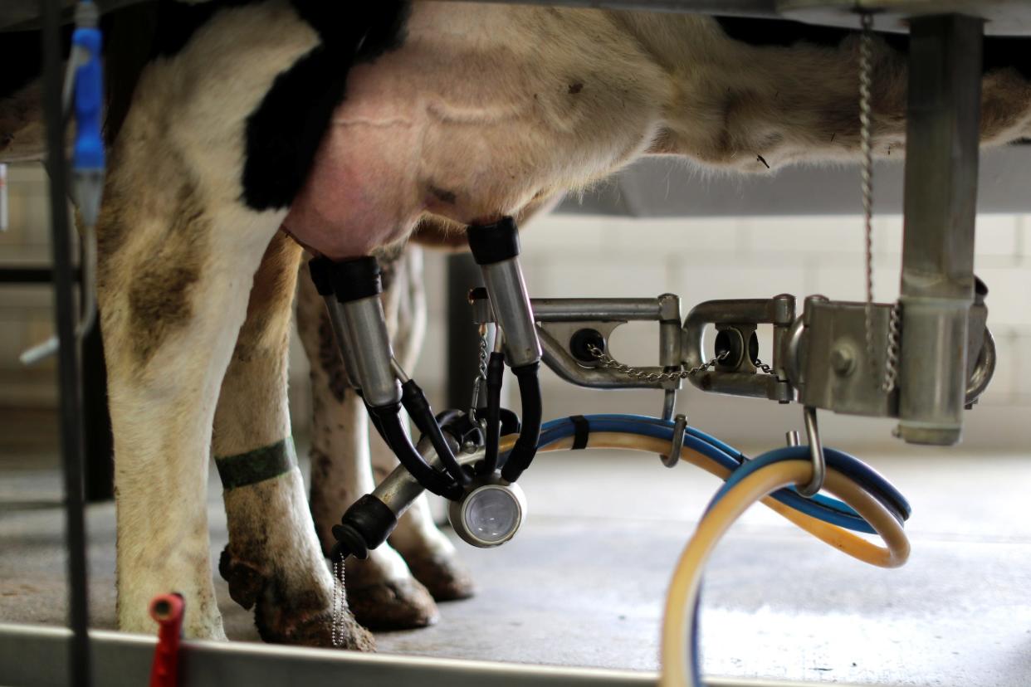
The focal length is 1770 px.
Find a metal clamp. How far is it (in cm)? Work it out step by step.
Location: (813, 455)
Opposite edges: (812, 408), (816, 494)
Size in pixels = sqrt((816 - 812)^2 + (494 - 408)^2) = 86 px
Actual size: about 8.7 cm
Distance from the camera = focal length * actual size / size in pixels = 1770 * 8.7 / 86 = 179.1 cm
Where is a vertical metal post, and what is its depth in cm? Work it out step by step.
Location: (940, 225)
Opposite edges: (930, 440), (949, 15)
Size in pixels = sqrt((949 - 930)^2 + (440 - 15)^2) = 425 px
Actual size: about 41.5 cm
Distance from the camera = focal length * actual size / size in pixels = 1770 * 41.5 / 425 = 172.8 cm
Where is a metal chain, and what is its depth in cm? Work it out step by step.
Location: (868, 211)
Opposite edges: (862, 17), (884, 391)
Size in pixels = sqrt((884 - 862)^2 + (391 - 17)^2) = 375 px
Actual size: about 36.4 cm
Distance from the camera = focal length * actual size / size in pixels = 1770 * 36.4 / 375 = 171.8 cm
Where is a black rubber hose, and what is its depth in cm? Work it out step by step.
Location: (528, 421)
Opposite edges: (516, 479), (534, 362)
Size in pixels = sqrt((534 - 516)^2 + (479 - 362)^2) = 118 px
Actual size: about 13.4 cm
Distance from the camera = focal length * actual size / size in pixels = 1770 * 13.4 / 118 = 201.0 cm
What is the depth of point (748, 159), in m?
2.115
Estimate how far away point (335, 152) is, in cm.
190.1
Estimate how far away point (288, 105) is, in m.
1.856
